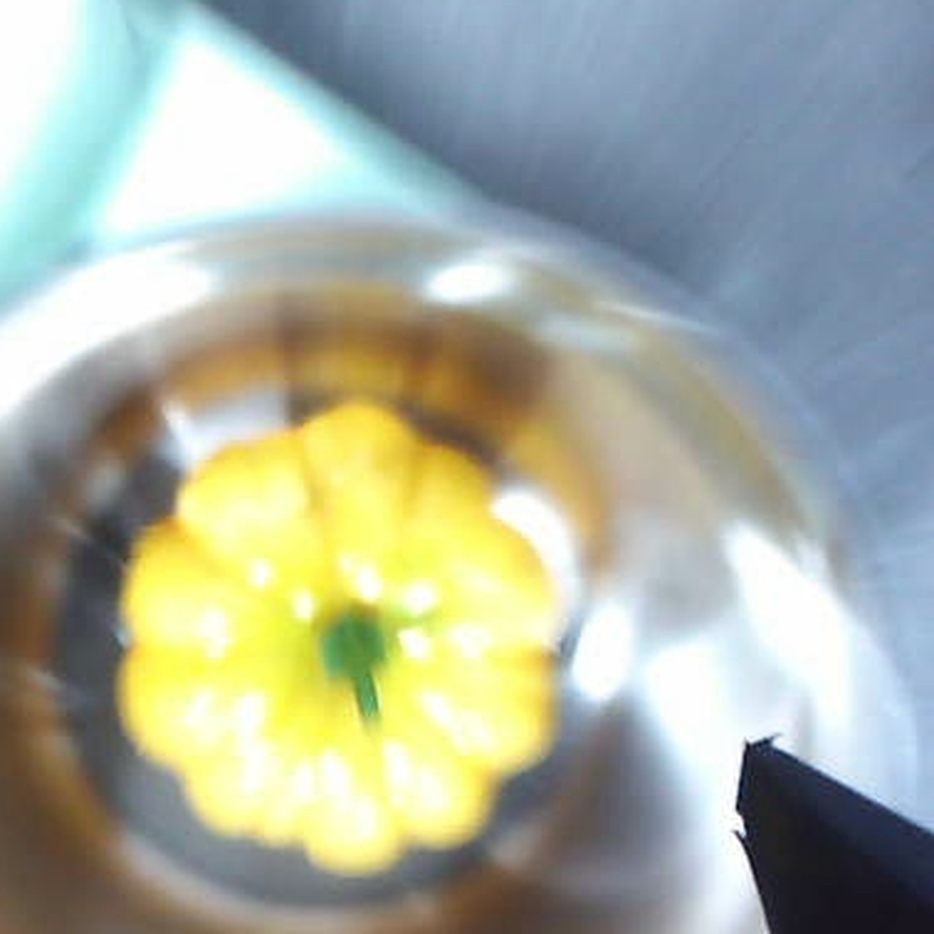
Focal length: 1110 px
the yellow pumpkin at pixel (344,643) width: 7.9 centimetres
